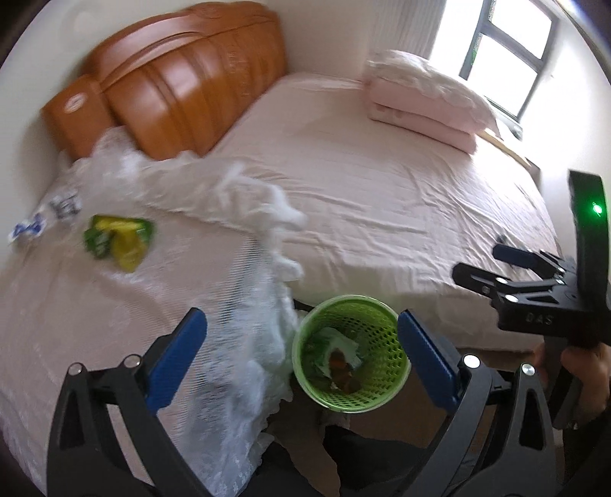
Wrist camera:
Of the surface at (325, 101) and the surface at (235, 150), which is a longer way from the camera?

The surface at (325, 101)

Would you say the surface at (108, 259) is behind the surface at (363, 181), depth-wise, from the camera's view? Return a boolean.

False

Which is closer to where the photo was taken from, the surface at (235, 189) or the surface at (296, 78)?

The surface at (235, 189)

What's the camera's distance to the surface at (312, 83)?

1183 millimetres

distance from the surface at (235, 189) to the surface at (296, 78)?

1406 millimetres

